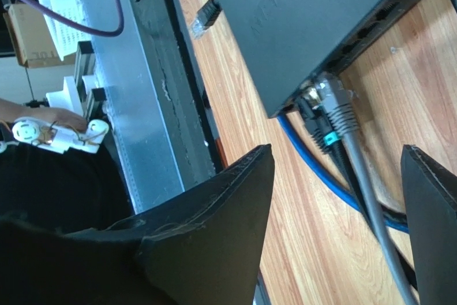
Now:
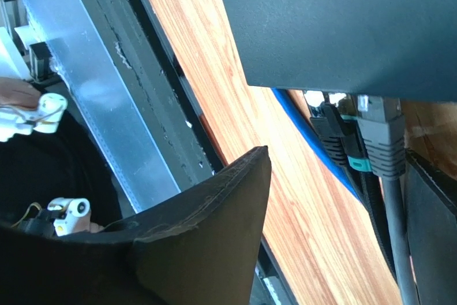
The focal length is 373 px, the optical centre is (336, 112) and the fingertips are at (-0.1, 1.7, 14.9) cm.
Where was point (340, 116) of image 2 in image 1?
[312, 107]
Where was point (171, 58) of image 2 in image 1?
[201, 91]
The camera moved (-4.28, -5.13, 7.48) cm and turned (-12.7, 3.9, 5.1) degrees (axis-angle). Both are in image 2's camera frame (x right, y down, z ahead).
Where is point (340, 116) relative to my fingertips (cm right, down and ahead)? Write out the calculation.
Same point in image 1: (312, 107)
Lens distortion: small
With the camera's turn undone = (312, 107) rotated by (12.7, -3.9, -5.1) degrees = (281, 26)
Shift in y = 26 - 116 = -90 px
Pixels from centre = 26 - 112 = -86 px
Depth = (focal length * move down - pixels from centre * move ahead) / shift = (373 * (-5.13) - (-86) * 7.48) / (-90) = (-1913.49 - (-643.28)) / (-90) = -1270.21 / (-90) = 14.1 cm
Right of the camera = (x - centre x) * depth / focal length = (340 - 336) * 14.1 / 373 = 0.2 cm
Down from the camera = (y - centre y) * depth / focal length = (116 - 112) * 14.1 / 373 = 0.2 cm
From the fingertips = (right, down, depth) - fingertips = (0.2, 0.2, 14.1) - (-0.1, 1.7, 14.9) = (0.3, -1.5, -0.8) cm
Between the fingers? maybe
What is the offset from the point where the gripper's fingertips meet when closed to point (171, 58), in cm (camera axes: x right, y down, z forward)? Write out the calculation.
Same point in image 1: (201, 91)
Lens distortion: small
With the camera's turn undone = (201, 91) rotated by (12.7, -3.9, -5.1) degrees = (161, 18)
Shift in y = 18 - 58 = -40 px
Pixels from centre = 18 - 112 = -94 px
Depth = (focal length * move down - pixels from centre * move ahead) / shift = (373 * (-5.13) - (-94) * 7.48) / (-40) = (-1913.49 - (-703.12)) / (-40) = -1210.37 / (-40) = 30.3 cm
Right of the camera = (x - centre x) * depth / focal length = (171 - 336) * 30.3 / 373 = -13.4 cm
Down from the camera = (y - centre y) * depth / focal length = (58 - 112) * 30.3 / 373 = -4.4 cm
From the fingertips = (right, down, depth) - fingertips = (-13.4, -4.4, 30.3) - (-0.1, 1.7, 14.9) = (-13.3, -6.1, 15.4) cm
Between the fingers? no
